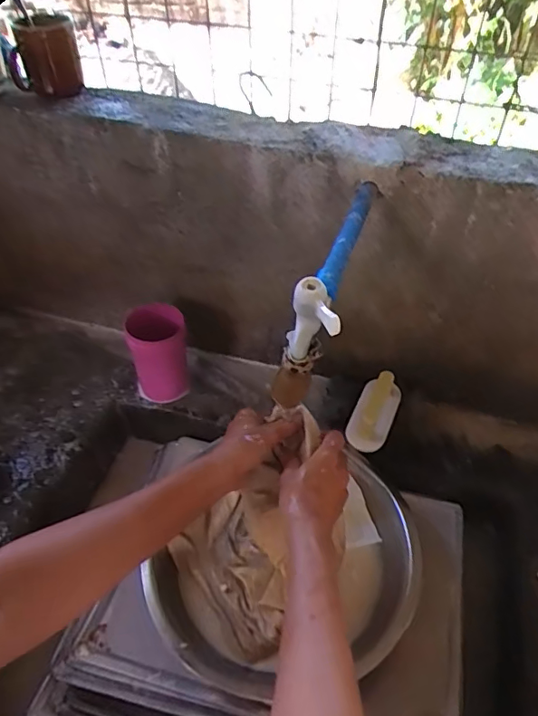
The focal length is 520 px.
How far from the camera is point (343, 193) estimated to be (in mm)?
623

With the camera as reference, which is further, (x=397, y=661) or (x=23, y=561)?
(x=397, y=661)

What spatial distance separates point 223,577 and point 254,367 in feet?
1.096

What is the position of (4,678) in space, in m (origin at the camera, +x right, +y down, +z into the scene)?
(-0.348, 0.421, 0.701)

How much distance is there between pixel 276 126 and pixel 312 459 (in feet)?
1.331

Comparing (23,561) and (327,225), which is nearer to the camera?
(23,561)

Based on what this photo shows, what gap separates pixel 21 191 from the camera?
2.479 feet

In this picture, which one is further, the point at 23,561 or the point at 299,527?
the point at 299,527

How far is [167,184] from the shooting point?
0.675 m

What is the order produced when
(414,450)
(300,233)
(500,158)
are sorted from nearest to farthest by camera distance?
(500,158) < (300,233) < (414,450)

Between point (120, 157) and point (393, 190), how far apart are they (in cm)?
34.9

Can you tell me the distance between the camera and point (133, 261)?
790 mm

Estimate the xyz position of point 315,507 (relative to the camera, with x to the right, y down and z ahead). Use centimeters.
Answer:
(4.2, 13.4, 46.9)

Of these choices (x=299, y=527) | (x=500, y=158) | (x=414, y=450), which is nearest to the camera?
(x=299, y=527)

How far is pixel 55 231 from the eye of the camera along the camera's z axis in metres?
0.806

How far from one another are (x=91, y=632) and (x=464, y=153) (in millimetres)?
727

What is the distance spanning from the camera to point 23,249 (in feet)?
2.771

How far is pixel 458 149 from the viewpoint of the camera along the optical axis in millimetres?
603

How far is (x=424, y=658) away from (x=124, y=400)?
546 millimetres

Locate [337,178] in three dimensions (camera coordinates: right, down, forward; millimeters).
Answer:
(82, -214, 609)

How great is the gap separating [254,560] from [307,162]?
49.7 centimetres

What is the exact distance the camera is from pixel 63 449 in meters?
0.755

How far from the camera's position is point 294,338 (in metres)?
0.483
